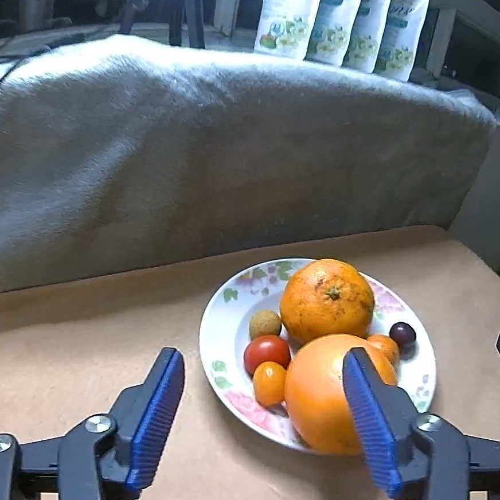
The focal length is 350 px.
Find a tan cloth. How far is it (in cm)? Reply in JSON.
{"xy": [13, 398], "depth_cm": 18.9}
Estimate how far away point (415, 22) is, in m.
0.41
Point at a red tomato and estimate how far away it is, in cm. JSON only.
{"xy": [265, 351], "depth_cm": 23.5}
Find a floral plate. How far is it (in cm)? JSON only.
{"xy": [221, 337], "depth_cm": 24.6}
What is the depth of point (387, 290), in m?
0.30
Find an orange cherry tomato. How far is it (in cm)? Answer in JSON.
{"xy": [268, 382], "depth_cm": 21.3}
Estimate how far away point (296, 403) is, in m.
0.17
